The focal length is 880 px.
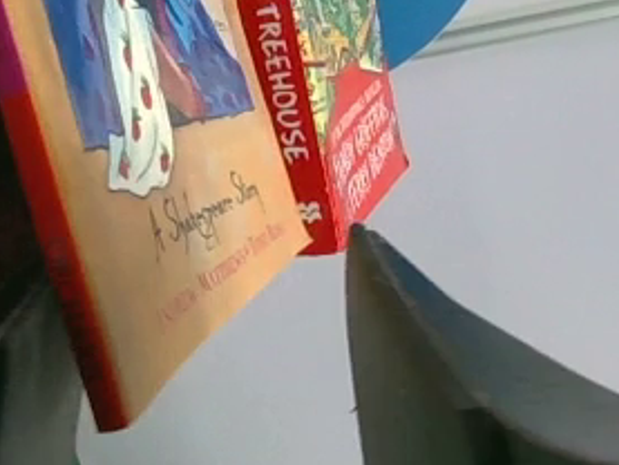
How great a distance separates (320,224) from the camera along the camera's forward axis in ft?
0.863

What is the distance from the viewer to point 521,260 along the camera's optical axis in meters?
0.984

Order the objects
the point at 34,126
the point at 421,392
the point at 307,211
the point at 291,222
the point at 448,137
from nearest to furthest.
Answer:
the point at 421,392, the point at 34,126, the point at 291,222, the point at 307,211, the point at 448,137

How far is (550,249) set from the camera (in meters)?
0.979

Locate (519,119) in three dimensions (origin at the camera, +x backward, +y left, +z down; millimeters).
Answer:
(-993, -232, -127)

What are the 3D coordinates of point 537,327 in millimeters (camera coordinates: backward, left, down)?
(-976, -240, 98)

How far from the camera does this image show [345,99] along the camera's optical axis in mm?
298

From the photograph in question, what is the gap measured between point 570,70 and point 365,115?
727 mm

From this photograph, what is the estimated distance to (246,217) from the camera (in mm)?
198

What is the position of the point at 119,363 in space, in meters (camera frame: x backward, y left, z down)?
(-0.126, 0.027, 0.019)

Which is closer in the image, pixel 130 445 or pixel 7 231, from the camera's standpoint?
pixel 7 231

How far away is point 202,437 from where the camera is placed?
3.376 feet

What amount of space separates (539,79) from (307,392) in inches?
17.13

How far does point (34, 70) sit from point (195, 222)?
5.4cm

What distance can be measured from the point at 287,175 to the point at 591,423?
0.190 m

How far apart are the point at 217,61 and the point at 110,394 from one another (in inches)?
4.12

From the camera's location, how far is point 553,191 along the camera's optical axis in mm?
983

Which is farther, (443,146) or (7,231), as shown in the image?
(443,146)

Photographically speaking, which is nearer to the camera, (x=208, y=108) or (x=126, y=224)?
(x=126, y=224)

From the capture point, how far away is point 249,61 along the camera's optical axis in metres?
0.234

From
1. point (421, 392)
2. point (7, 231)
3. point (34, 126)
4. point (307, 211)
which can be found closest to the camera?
point (421, 392)

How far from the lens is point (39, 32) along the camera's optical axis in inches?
4.91

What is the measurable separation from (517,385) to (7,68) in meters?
0.079
